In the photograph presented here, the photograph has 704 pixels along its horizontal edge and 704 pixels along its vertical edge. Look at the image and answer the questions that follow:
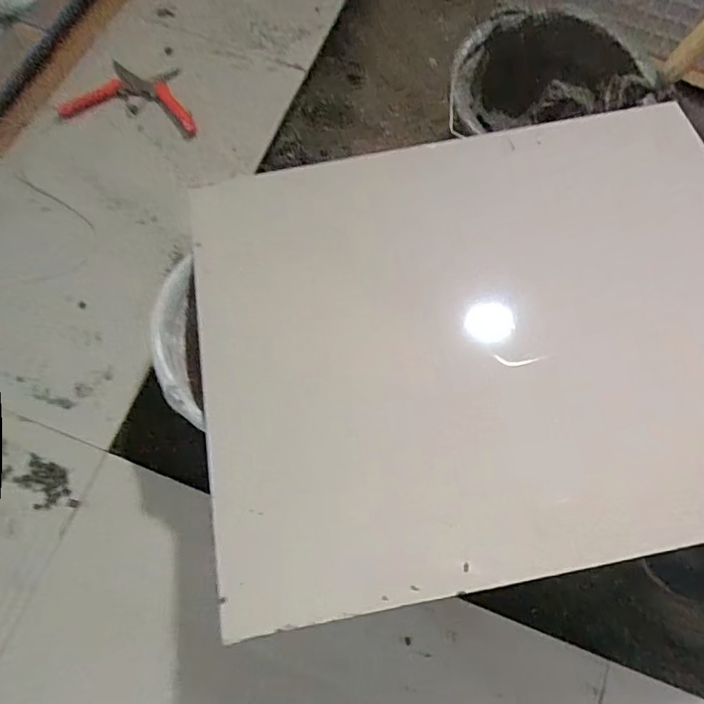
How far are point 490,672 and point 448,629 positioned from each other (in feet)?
0.193

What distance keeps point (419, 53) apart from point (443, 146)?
321 mm

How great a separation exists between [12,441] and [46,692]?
262 millimetres

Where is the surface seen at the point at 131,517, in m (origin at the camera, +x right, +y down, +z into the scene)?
(-0.244, 0.184, 0.619)

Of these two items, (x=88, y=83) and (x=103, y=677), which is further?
(x=88, y=83)

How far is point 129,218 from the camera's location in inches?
28.73

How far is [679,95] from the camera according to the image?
0.833 metres

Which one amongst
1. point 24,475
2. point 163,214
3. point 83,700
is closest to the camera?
point 83,700

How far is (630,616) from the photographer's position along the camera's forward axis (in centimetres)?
66.6

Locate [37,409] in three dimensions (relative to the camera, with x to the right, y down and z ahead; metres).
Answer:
(-0.364, 0.067, 0.649)

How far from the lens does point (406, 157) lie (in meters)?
0.651

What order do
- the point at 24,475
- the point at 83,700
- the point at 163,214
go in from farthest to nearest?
the point at 163,214 → the point at 24,475 → the point at 83,700

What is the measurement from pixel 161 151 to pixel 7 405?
0.378 metres

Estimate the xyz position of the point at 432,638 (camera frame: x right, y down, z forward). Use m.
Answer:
(0.085, 0.303, 0.591)

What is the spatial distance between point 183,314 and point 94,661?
14.49 inches

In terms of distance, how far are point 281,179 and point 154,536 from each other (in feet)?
1.409

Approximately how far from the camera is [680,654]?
0.645 m

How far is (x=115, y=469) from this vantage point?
63.0 centimetres

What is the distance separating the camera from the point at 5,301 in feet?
2.211

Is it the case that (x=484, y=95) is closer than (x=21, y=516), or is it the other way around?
(x=21, y=516)

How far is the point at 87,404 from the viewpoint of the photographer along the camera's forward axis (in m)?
0.656

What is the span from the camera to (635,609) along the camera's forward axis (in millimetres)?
668

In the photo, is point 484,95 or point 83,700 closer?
point 83,700
